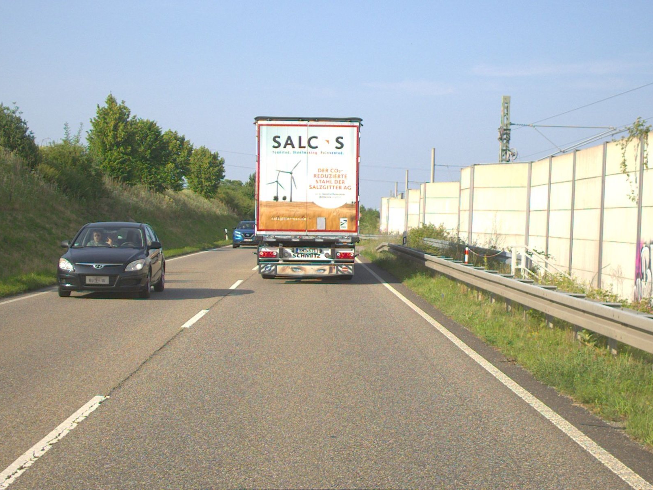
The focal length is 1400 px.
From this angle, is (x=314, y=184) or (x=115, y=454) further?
(x=314, y=184)

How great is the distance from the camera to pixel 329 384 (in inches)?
512

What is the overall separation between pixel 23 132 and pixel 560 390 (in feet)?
182

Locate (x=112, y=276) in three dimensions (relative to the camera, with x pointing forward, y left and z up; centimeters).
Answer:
(2763, 424, -61)

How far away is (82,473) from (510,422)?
12.4ft

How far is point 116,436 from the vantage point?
969 centimetres

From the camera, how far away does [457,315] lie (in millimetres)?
22561

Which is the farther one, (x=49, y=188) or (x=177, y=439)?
(x=49, y=188)

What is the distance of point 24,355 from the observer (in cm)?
1506

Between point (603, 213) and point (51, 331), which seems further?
point (603, 213)

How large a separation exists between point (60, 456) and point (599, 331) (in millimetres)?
7895

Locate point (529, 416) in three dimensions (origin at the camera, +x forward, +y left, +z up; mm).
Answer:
(10977, -1592, -1337)

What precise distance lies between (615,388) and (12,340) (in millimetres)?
7982

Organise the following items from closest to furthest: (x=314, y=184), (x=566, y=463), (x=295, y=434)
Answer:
1. (x=566, y=463)
2. (x=295, y=434)
3. (x=314, y=184)

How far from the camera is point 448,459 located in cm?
904

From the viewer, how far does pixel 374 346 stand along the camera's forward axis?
55.6ft

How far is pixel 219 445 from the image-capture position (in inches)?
368

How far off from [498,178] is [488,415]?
51.3m

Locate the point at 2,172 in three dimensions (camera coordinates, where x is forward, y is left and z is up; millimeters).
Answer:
(54526, 12652, 2797)

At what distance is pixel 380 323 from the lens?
20706mm

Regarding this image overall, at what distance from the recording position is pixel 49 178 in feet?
205

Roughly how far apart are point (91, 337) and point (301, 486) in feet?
32.7

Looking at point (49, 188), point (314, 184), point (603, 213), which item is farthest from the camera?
point (49, 188)
